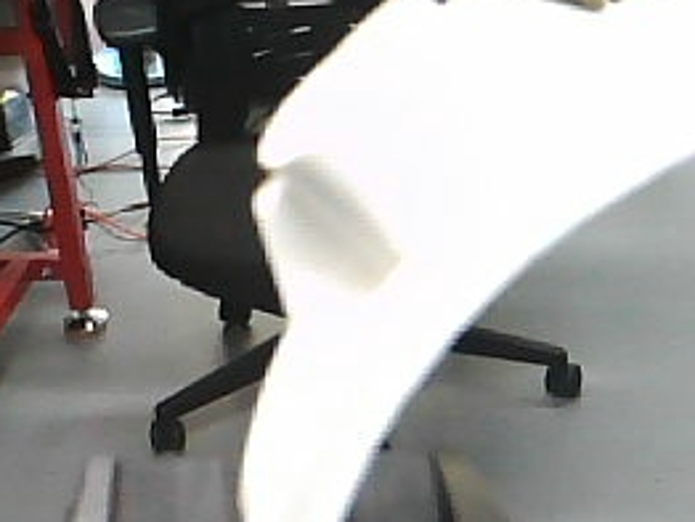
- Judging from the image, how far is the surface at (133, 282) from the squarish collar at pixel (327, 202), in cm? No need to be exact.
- about 238 centimetres
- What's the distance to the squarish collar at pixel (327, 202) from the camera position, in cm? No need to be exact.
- about 10 centimetres
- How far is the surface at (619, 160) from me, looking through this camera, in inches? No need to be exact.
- about 3 inches
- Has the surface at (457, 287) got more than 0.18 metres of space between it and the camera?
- nope
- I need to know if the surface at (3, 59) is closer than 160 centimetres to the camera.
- nope
